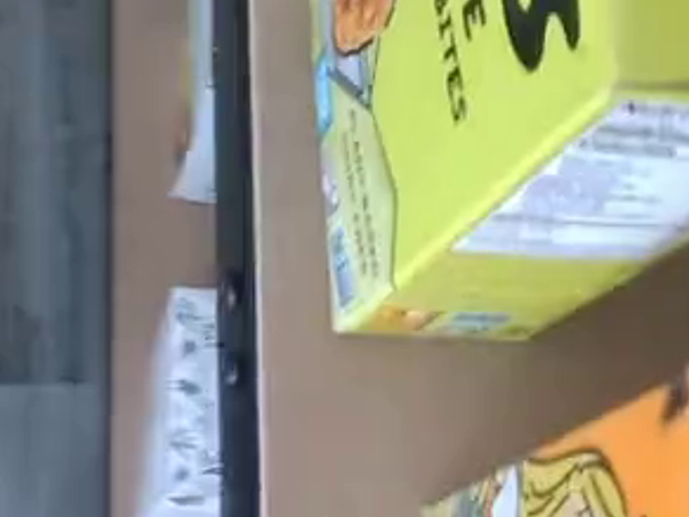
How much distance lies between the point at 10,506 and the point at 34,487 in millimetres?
20

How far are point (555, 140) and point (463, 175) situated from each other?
36 millimetres

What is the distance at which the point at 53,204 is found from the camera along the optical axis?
1.06 m

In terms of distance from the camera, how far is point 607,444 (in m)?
0.21

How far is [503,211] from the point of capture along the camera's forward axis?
0.24 meters

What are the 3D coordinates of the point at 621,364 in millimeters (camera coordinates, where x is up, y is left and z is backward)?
(-26, -68, -346)

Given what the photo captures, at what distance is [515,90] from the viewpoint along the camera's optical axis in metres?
0.23

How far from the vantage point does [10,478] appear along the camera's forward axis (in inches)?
39.13

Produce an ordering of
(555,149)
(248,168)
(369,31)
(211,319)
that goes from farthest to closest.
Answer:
(211,319) → (248,168) → (369,31) → (555,149)

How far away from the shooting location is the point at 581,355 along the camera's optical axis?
34.4 centimetres

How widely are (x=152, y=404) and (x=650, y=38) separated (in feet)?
2.28

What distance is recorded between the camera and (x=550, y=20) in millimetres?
215

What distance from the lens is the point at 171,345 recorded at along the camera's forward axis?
79.6cm

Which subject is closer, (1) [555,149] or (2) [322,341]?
(1) [555,149]

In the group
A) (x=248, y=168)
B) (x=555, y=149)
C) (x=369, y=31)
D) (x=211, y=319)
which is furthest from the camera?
(x=211, y=319)

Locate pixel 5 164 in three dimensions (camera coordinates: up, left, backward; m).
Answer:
(0.070, 0.251, -1.058)

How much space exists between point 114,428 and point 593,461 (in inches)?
29.64

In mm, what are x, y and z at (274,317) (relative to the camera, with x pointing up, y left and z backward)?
(-14, 16, -332)

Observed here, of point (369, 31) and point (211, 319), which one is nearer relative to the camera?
point (369, 31)

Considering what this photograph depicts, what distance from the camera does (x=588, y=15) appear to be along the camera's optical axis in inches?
7.99

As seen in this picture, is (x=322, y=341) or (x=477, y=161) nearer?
(x=477, y=161)

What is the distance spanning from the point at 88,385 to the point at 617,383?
2.381ft

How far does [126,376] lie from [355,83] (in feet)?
2.21
